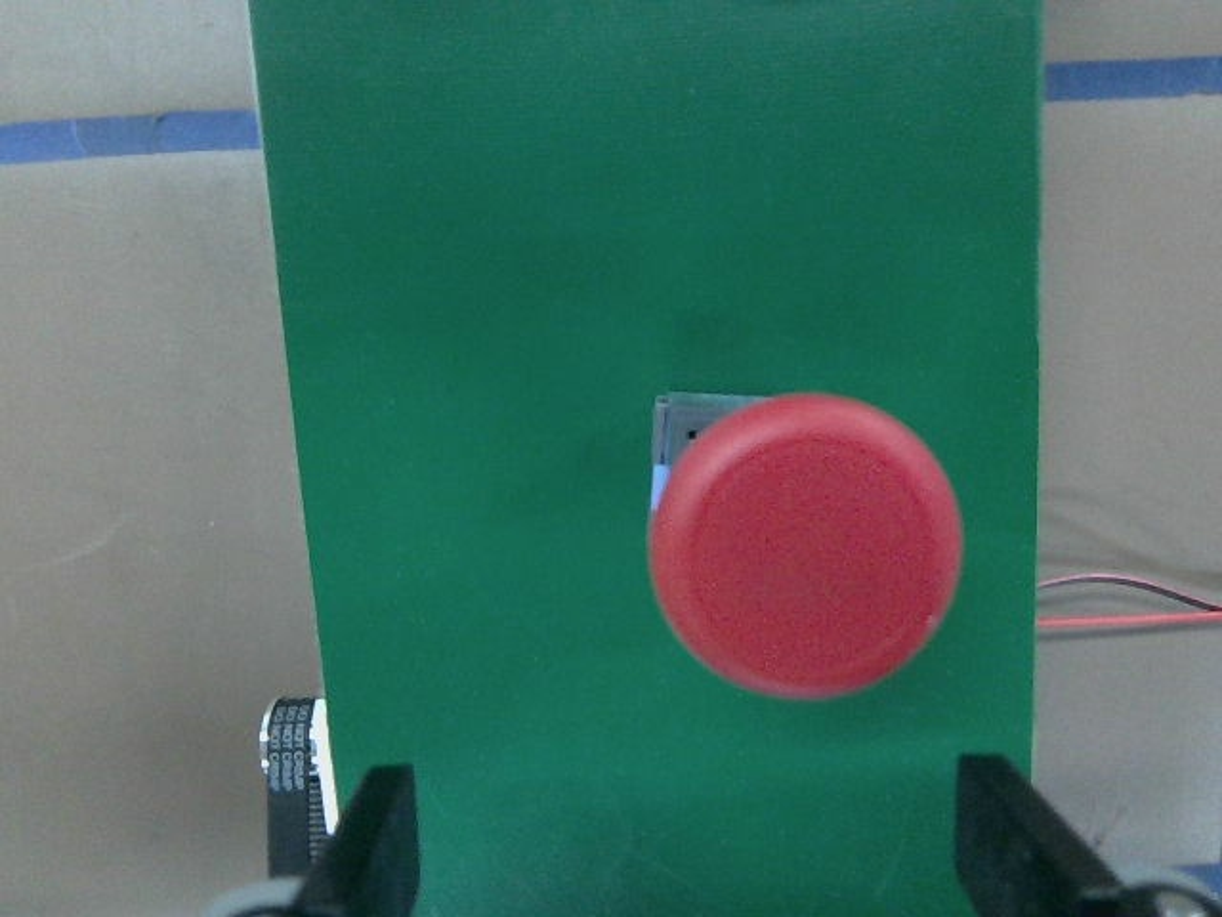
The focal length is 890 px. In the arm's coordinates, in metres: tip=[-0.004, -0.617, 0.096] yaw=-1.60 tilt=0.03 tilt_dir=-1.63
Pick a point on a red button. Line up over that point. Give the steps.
Red button: at (808, 530)
Spot straight below the gripper: (666, 714)
Gap right in the picture ~ 0.020 m
Gap up in the picture ~ 0.047 m
Picture right, in the arm's axes = (cos(yaw), sin(yaw)) = (cos(-1.60), sin(-1.60)) = (-0.029, -1.000)
Picture up, in the arm's axes = (-sin(yaw), cos(yaw)) = (1.000, -0.029)
Move = gap right * picture right + gap up * picture up = 0.020 * (-0.029, -1.000) + 0.047 * (1.000, -0.029) = (0.046, -0.021) m
Goal = tip + move = (-0.004, -0.617) + (0.046, -0.021) = (0.042, -0.638) m
Distance to move = sqrt(0.046**2 + (-0.021)**2) = 0.051 m
Lined up before the move (within 0.02 m)? 0.051 >= 0.02, so no
